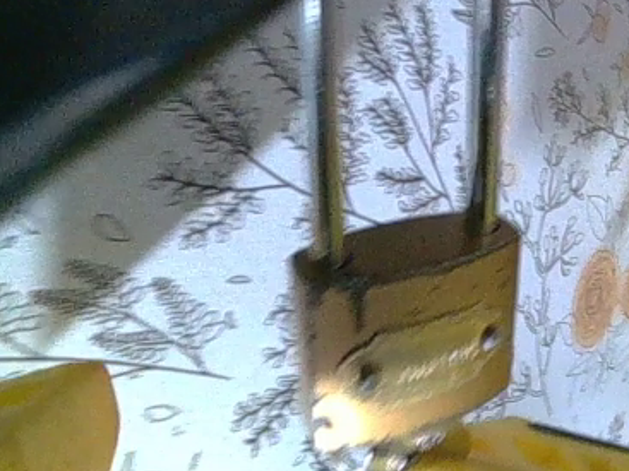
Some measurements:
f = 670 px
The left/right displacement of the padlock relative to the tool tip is 0.1 centimetres to the right.
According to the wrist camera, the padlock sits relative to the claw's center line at 1.6 centimetres up.
